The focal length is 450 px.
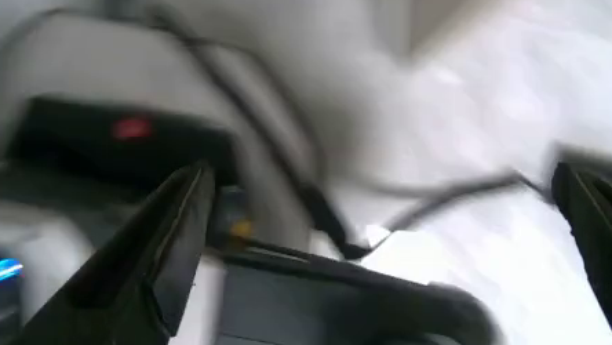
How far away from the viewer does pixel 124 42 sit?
0.554m

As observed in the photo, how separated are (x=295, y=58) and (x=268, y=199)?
306mm

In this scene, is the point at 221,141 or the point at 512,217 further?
the point at 512,217

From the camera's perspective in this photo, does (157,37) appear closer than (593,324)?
Yes

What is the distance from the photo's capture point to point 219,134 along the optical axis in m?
0.561

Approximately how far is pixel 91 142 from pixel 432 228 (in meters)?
0.542

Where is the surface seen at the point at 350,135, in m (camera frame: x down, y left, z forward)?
(-0.063, -0.078, 0.779)

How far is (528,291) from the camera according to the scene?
2.542 feet

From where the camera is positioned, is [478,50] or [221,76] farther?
[478,50]

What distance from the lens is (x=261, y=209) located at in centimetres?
57.2

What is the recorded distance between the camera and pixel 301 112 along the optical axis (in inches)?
30.71

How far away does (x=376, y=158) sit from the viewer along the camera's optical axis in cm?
77.9

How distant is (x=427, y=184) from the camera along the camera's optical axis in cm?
77.5

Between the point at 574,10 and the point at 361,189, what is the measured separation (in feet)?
1.573

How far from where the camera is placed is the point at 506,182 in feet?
2.491

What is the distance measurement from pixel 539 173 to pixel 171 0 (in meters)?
0.696

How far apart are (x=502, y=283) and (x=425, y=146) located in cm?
28.8

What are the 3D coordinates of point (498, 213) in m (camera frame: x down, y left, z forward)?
(0.072, -0.341, 0.766)

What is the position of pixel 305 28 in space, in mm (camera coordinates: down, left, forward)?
(-242, 0, 766)

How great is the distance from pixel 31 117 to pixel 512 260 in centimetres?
76.0

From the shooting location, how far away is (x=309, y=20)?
764mm
